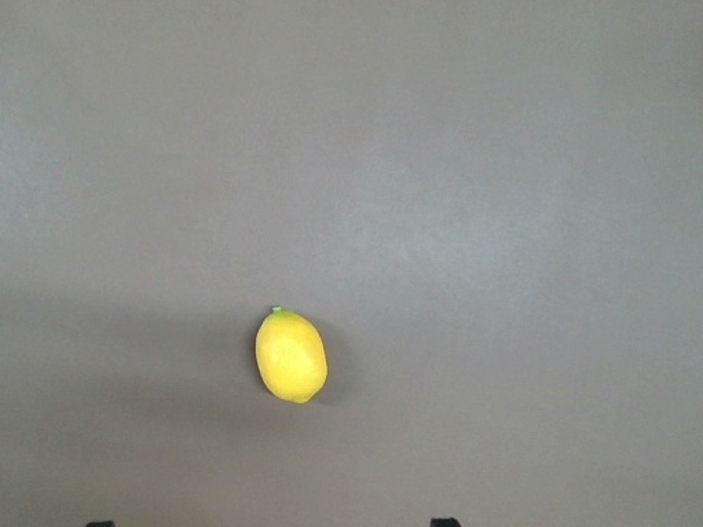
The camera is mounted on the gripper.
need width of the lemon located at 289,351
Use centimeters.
6.2 cm.
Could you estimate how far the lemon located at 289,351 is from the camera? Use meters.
0.468 m.
